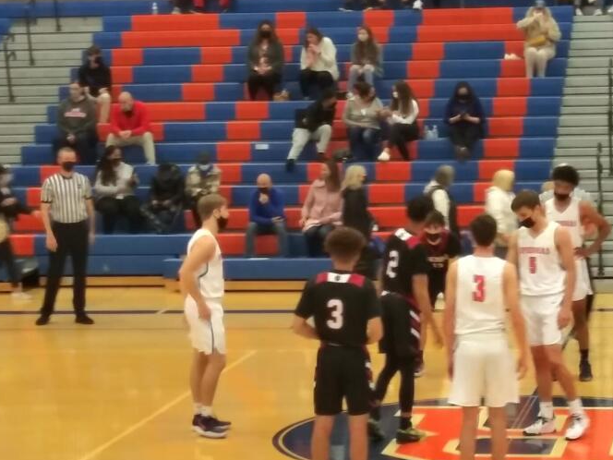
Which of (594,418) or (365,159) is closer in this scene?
(594,418)

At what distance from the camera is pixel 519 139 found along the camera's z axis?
72.9ft

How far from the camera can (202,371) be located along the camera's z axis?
11690 mm

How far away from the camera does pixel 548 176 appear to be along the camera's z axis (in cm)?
2153

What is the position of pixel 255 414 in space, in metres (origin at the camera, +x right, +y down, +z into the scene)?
(-0.41, 1.48, 12.48)

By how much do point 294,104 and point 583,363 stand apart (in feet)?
36.9

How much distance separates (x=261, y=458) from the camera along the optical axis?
36.1 feet

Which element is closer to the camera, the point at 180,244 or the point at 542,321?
the point at 542,321

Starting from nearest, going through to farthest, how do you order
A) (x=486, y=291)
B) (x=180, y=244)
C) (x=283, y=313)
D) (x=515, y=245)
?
(x=486, y=291), (x=515, y=245), (x=283, y=313), (x=180, y=244)

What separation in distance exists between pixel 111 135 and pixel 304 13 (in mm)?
4607

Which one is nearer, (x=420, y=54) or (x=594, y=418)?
(x=594, y=418)

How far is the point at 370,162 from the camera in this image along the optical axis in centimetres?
2218

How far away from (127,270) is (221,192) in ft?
5.69

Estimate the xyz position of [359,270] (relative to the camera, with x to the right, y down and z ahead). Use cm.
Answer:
(41, 31, 1196)

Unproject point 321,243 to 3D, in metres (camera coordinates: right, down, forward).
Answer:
(0.20, 0.17, 20.02)

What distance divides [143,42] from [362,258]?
14815 millimetres

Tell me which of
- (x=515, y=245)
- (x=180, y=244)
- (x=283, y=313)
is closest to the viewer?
(x=515, y=245)

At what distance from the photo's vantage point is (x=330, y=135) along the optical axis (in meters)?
22.5

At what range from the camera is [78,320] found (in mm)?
17449

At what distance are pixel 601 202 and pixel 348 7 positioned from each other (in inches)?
286

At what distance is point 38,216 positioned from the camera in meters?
22.4

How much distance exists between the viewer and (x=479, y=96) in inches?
921

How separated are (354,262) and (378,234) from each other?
1121cm
